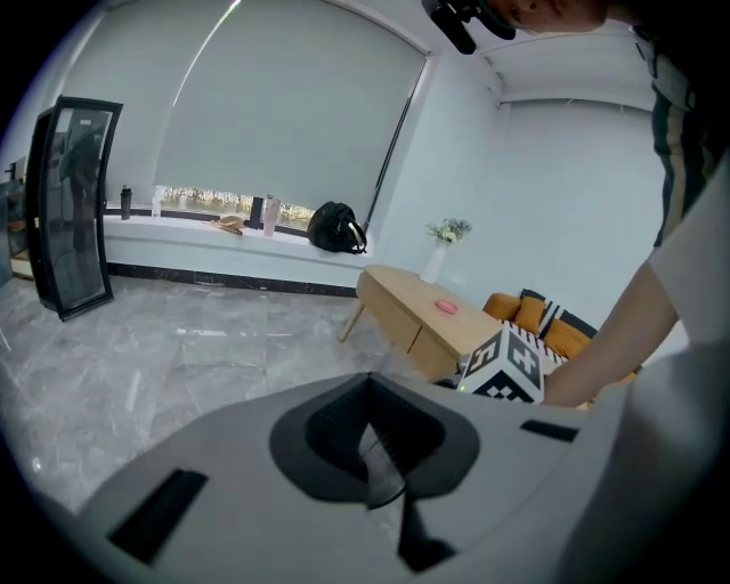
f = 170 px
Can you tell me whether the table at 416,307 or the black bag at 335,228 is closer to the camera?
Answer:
The table.
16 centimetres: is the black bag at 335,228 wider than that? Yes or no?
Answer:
Yes.
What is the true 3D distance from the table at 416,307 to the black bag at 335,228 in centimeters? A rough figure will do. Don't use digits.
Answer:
Eighty centimetres.
